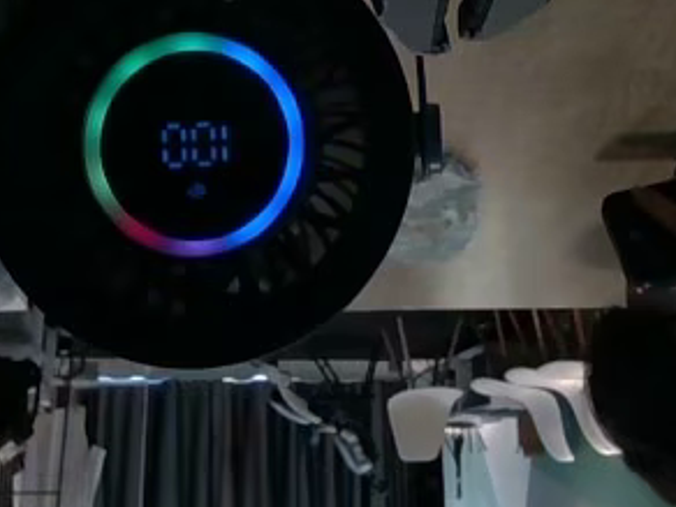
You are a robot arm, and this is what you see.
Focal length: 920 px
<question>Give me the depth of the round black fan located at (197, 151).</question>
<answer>10.7 inches</answer>
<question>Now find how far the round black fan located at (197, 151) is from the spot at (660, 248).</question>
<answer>16.2 inches</answer>
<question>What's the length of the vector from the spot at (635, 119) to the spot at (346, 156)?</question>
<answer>13.9 inches</answer>
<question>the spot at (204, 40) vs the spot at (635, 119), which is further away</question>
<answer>the spot at (635, 119)</answer>
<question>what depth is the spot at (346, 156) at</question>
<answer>10.6 inches</answer>
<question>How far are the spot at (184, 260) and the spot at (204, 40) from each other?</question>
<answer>2.5 inches</answer>
